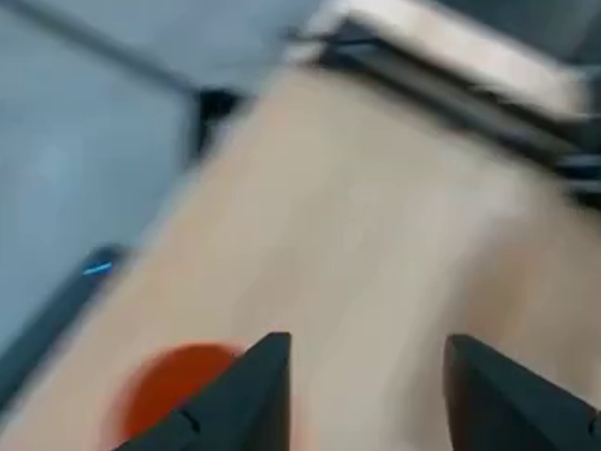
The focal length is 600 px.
If I'm looking through this camera, how far away is point 223,392?
=> 7.9 cm
How far away from the viewer does point 349,359 sit?
=> 54.0 cm
How distant is point 134,364 from point 318,438?
=> 16.7 cm
Does the gap between the lens and point 134,364 exceed 100 cm? Return a boolean.
=> false
Point 197,82 is how far from point 245,227?
=> 131.9 cm
Tell me the distance from the camera to point 197,82.
=> 182.2 cm
Tell me if point 245,227 is farther away than point 318,438. Return a boolean.
=> true
dist point 583,312 to point 349,359?
=> 25.9 cm
